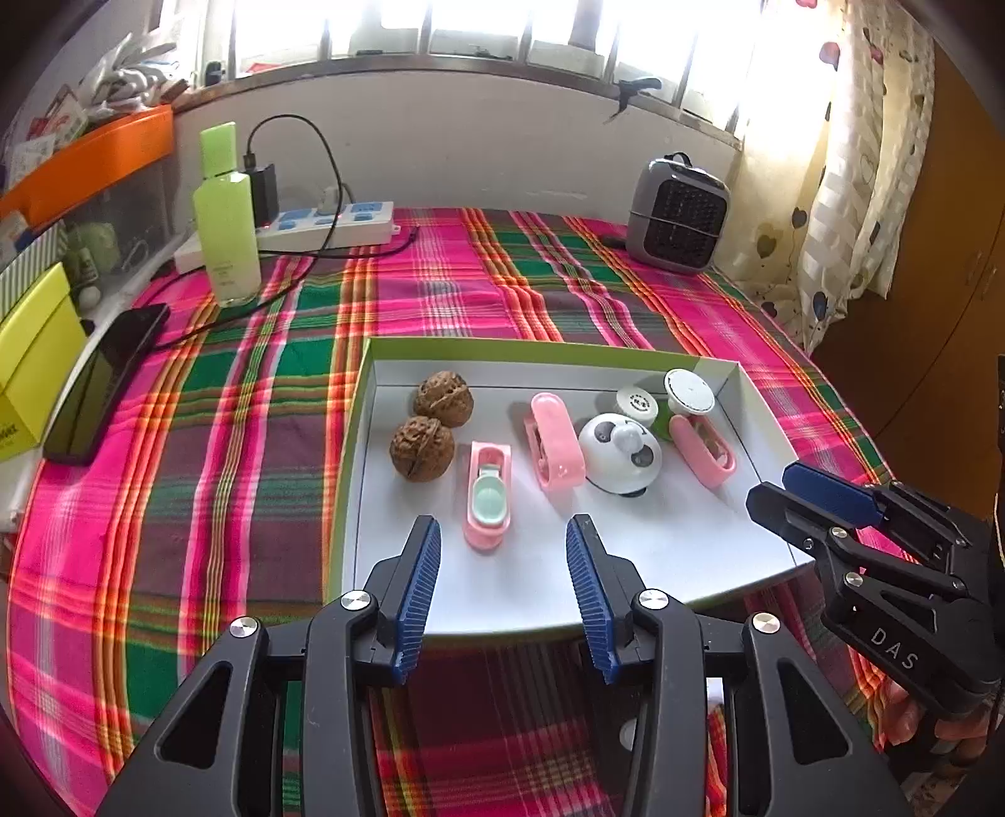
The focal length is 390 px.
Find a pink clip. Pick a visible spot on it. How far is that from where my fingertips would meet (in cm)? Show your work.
Where the fingertips would meet: pixel (501, 527), depth ≈ 13.1 cm
Pink clip: pixel (556, 455), depth ≈ 17.4 cm
Forward = object depth - fingertip depth = 17.4 - 13.1 = 4.3 cm
Right of the fingertips ≈ 2.5 cm
Down from the fingertips ≈ -2.2 cm
Total distance = √(forward² + right² + down²) = √(4.3² + 2.5² + (-2.2)²) = 5.4 cm
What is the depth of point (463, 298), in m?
0.29
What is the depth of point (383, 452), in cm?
18.6
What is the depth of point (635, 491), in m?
0.19
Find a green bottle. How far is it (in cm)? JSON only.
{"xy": [225, 219], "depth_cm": 20.4}
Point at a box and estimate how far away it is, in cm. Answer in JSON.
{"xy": [692, 540], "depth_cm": 17.8}
